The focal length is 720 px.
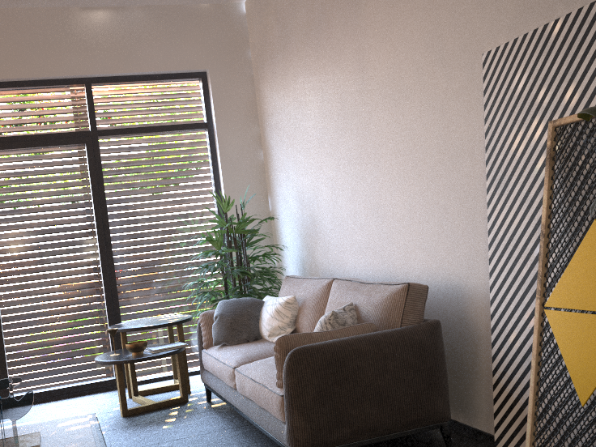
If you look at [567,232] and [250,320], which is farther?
[250,320]

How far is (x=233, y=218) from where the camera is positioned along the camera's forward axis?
6524 millimetres

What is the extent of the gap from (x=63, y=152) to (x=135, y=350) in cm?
216

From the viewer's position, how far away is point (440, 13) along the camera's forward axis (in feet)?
12.8

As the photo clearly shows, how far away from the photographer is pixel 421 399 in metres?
3.76

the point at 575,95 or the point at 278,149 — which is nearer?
the point at 575,95

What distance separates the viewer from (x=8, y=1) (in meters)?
5.86

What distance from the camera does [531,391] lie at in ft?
9.77

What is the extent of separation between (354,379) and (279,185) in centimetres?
330

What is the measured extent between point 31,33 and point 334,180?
3.13m

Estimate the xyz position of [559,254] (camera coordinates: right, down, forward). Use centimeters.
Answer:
(110, 13, 306)

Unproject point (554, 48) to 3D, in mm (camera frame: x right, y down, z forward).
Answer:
(1076, -736, 3081)

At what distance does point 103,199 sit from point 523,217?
14.4 ft

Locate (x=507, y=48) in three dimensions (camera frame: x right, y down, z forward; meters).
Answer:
(0.97, -0.81, 3.38)

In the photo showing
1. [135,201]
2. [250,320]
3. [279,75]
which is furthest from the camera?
[135,201]

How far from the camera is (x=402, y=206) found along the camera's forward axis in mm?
4518

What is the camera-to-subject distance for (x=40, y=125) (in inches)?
258

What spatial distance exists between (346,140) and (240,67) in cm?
225

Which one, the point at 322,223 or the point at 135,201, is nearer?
the point at 322,223

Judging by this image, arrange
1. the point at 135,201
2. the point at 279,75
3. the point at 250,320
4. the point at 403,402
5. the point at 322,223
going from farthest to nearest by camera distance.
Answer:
the point at 135,201, the point at 279,75, the point at 322,223, the point at 250,320, the point at 403,402

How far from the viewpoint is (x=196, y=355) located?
22.7ft

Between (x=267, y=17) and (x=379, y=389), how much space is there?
13.0 feet

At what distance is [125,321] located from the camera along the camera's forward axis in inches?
264
